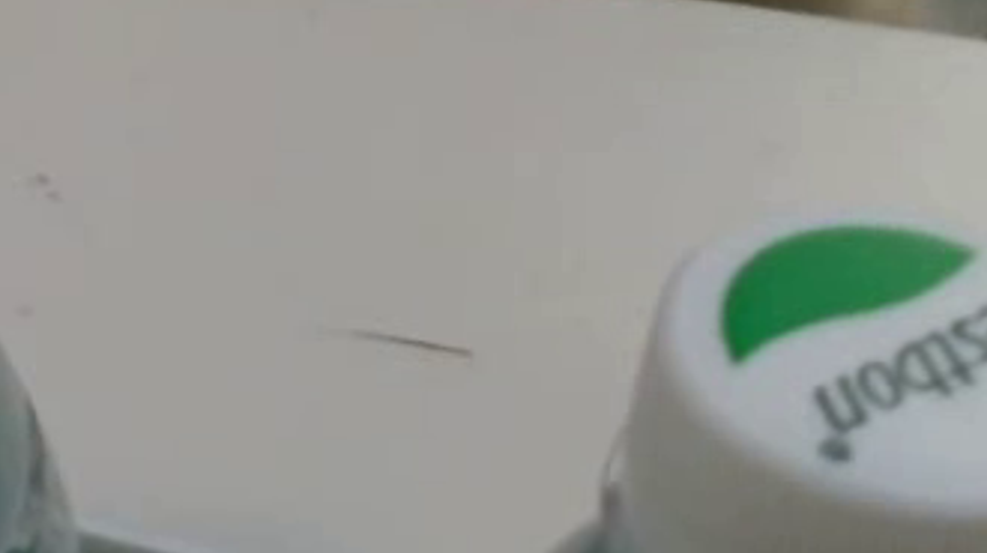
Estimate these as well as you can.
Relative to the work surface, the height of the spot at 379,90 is 0.0 centimetres.
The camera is 27.3 centimetres above the work surface.
